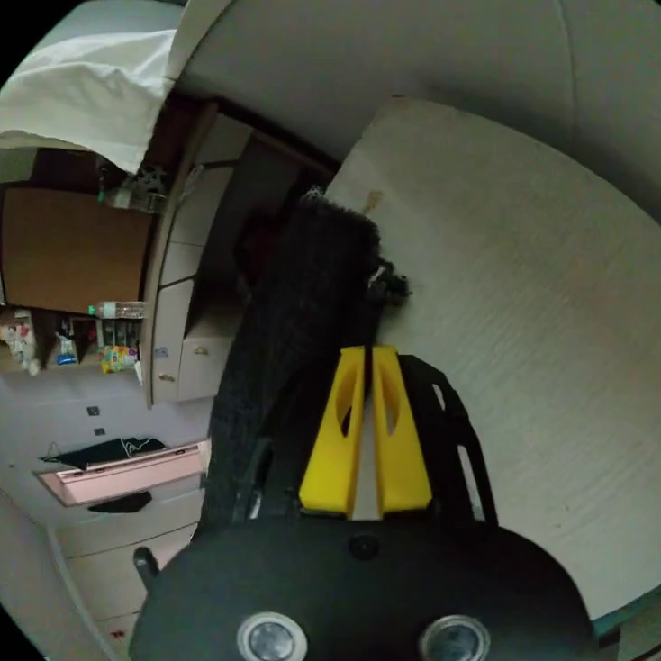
Measured from the camera, is the surface at (593, 363) farther than the surface at (147, 375)? Format: JSON -> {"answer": false}
Is the surface at (584, 431) further away from the camera than the surface at (161, 317)? Format: JSON -> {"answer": false}
I'm trying to figure out if the surface at (471, 379) or the surface at (397, 288) is closer to the camera. Which? Format: JSON -> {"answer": "surface at (471, 379)"}
